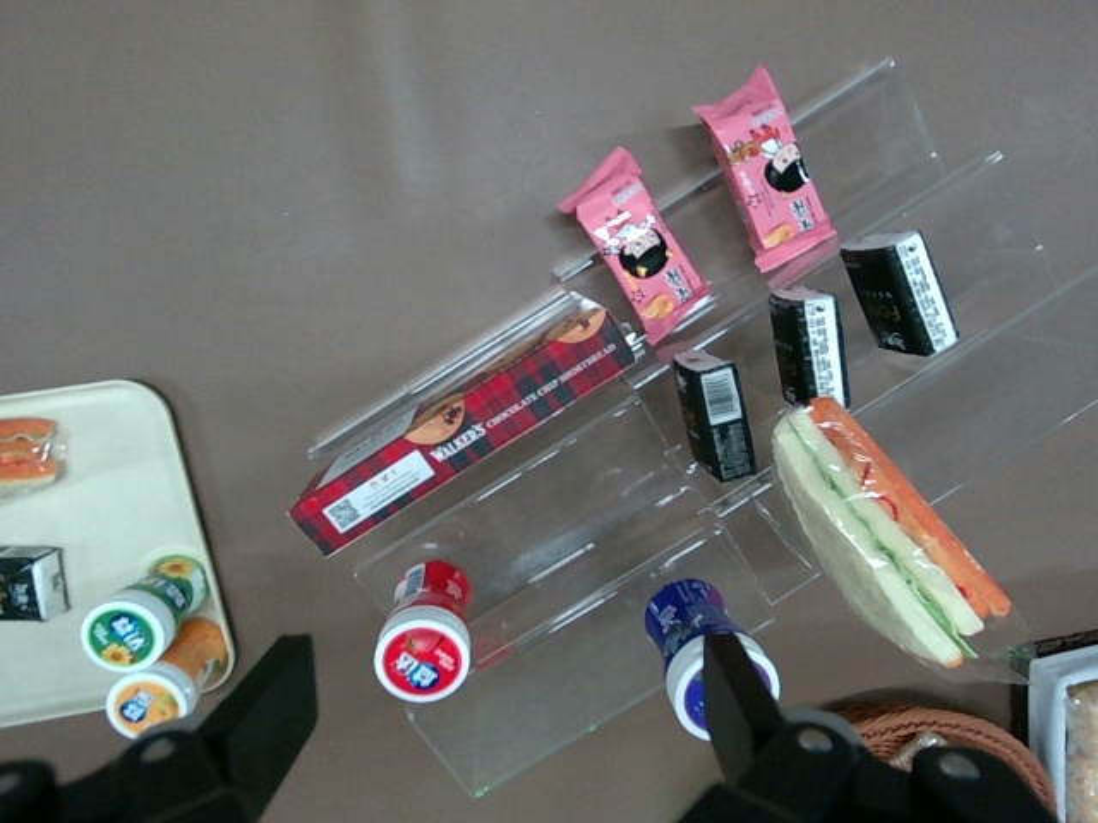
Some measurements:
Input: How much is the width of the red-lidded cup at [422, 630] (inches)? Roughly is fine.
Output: Roughly 2 in.
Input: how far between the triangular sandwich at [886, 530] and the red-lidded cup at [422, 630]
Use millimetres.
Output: Roughly 257 mm.
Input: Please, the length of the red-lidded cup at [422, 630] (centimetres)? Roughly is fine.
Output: around 9 cm
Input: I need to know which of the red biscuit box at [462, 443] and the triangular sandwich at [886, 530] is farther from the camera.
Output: The red biscuit box is the farther one.
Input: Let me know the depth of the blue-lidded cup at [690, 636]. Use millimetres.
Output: About 348 mm.
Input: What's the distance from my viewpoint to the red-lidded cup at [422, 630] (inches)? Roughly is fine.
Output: Its depth is about 15 in.
